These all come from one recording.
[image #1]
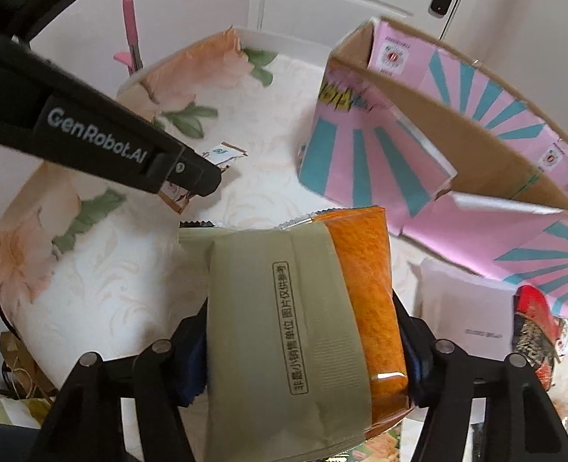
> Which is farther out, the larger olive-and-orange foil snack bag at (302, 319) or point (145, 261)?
Point (145, 261)
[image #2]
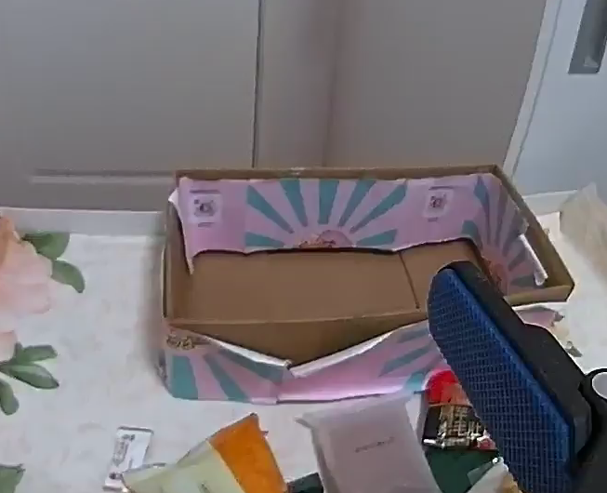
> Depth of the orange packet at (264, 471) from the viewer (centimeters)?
Roughly 36.4 cm
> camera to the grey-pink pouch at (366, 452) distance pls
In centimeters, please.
Roughly 39.3 cm
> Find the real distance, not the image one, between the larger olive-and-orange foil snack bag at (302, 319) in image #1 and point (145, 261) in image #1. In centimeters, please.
Roughly 11.7 cm
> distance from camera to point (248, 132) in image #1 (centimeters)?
Roughly 22.2 cm
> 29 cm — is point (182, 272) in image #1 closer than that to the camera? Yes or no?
Yes
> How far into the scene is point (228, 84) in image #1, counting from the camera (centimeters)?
Roughly 26.3 cm
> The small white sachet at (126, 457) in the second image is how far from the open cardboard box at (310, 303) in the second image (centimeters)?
Roughly 21.5 cm
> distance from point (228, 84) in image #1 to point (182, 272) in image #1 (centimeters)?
Roughly 21.6 cm
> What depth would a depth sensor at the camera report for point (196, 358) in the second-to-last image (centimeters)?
Roughly 7.8 cm
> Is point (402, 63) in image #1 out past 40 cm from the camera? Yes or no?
No
